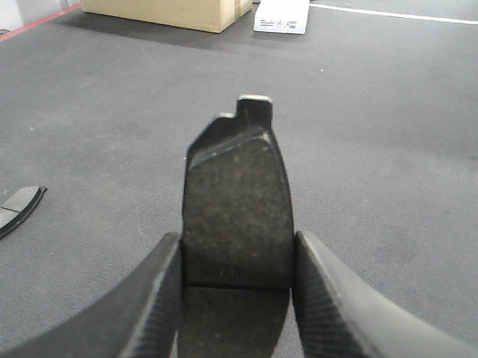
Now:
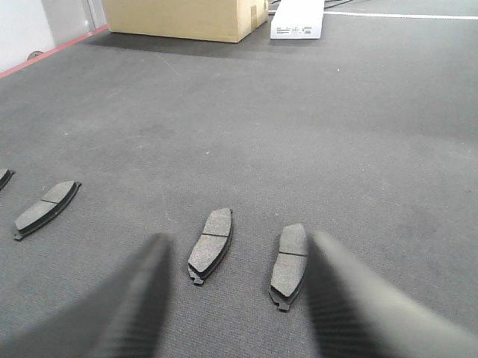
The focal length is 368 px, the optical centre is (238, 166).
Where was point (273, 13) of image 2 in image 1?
[258, 2]
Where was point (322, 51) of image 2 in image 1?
[306, 48]
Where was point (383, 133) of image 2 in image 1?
[365, 144]
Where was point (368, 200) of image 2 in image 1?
[348, 218]
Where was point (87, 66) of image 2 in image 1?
[57, 49]
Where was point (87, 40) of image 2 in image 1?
[58, 20]
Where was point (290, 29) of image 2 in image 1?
[274, 22]
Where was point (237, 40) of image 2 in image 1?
[219, 30]
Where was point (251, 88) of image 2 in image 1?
[232, 86]
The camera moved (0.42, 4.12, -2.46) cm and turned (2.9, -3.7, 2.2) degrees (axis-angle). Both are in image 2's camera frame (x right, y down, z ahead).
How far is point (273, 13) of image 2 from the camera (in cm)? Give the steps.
Same point in image 1: (258, 2)
Lens distortion: small
Corrected for the turn = (258, 2) rotated by (-2.9, 3.7, -2.2) degrees = (275, 22)
Parallax in y = 22 - 13 = 9 px, too small to triangulate
Depth ≈ 125.2 cm
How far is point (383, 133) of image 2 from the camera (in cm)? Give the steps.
Same point in image 1: (365, 144)
Lens distortion: small
Corrected for the turn = (365, 144) rotated by (-2.9, 3.7, -2.2) degrees = (391, 157)
Parallax in y = 157 - 133 = 24 px
Pixels from centre = 157 - 166 = -9 px
Depth = (focal length * move down - pixels from centre * move ahead) / parallax = (368 * 4.12 - (-9) * (-2.46)) / 24 = (1516.16 - 22.14) / 24 = 1494.02 / 24 = 62.3 cm
